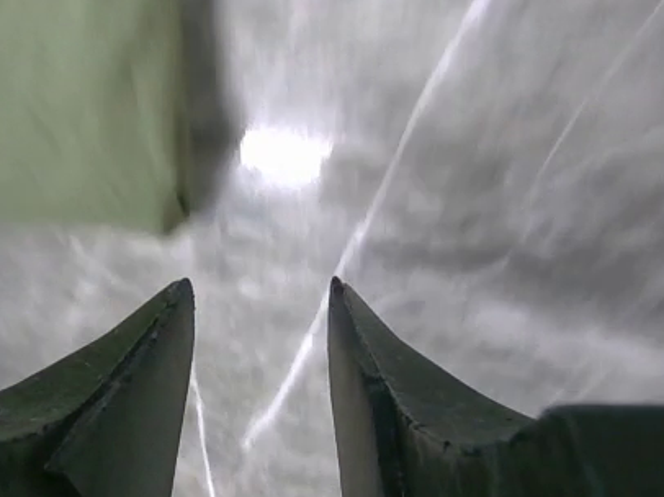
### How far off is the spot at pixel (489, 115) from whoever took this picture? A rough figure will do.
It's 16 cm away.

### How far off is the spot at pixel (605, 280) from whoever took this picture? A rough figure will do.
It's 17 cm away.

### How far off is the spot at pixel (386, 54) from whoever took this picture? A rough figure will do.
It's 16 cm away.

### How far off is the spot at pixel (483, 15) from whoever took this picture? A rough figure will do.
It's 15 cm away.

